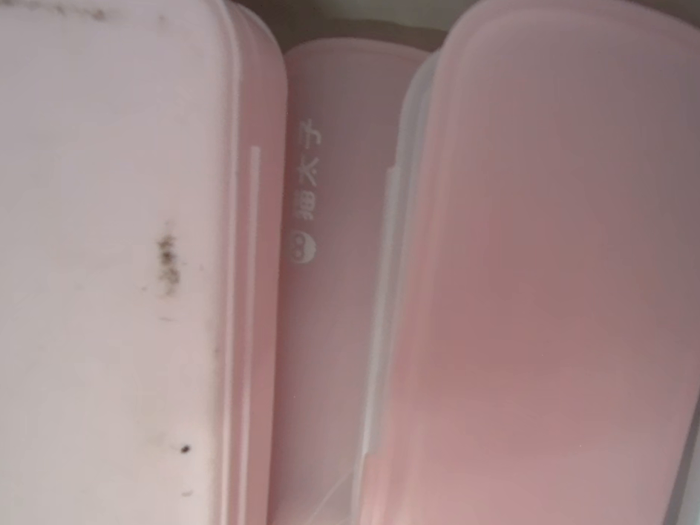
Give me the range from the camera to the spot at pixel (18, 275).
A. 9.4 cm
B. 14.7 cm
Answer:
B
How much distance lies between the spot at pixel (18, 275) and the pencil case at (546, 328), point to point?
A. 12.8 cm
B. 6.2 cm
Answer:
A
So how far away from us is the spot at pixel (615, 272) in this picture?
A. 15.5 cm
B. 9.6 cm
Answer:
B
